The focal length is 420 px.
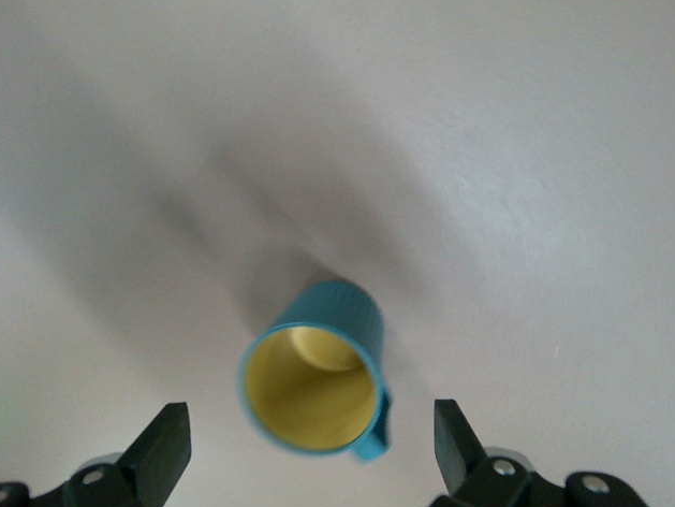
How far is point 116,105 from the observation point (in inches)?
11.85

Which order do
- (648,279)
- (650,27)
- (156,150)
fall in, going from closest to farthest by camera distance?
(650,27) → (648,279) → (156,150)

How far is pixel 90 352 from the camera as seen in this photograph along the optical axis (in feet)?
1.152

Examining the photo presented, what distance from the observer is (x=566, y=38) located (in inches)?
9.67

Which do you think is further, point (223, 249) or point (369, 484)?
point (369, 484)

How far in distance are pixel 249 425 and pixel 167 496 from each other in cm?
22.0

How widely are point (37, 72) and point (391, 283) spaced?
0.302 meters

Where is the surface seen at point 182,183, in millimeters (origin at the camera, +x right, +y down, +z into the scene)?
(-113, -52, 305)

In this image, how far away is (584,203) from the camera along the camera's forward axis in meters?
0.263

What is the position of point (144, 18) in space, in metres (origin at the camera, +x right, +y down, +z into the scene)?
(-0.133, -0.161, 0.285)

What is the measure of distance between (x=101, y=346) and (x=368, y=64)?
0.307 m

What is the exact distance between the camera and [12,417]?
1.249 feet

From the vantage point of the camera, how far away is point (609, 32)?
24.1 centimetres

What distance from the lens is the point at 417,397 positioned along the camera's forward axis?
31.0 cm

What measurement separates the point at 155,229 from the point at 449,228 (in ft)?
0.714

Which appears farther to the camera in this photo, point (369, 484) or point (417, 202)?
point (369, 484)

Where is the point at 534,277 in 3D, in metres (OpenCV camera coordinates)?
(0.133, 0.016, 0.277)

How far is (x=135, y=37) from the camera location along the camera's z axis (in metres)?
0.288

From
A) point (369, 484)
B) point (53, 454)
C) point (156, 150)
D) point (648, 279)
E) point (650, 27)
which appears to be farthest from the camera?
point (53, 454)

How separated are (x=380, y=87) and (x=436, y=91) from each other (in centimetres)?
3.6

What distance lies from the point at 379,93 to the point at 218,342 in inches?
8.65

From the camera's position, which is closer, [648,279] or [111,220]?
[648,279]

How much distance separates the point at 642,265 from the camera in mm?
264
